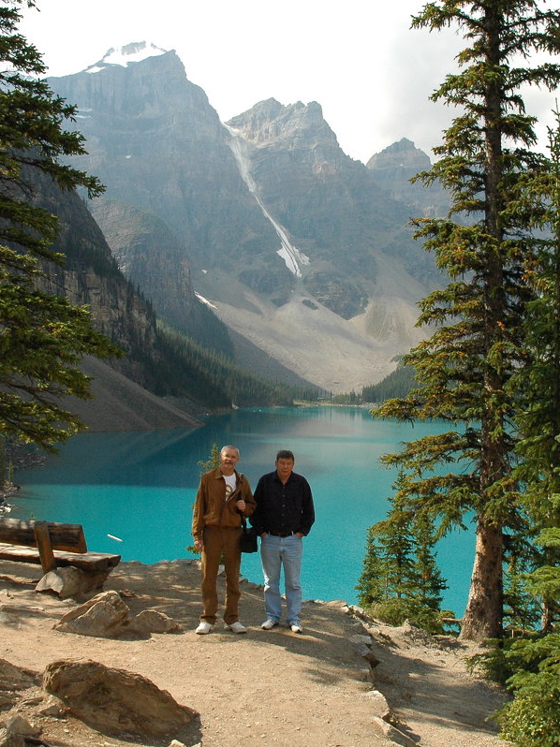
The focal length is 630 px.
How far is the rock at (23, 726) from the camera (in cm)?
453.1
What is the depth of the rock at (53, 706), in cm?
527.0
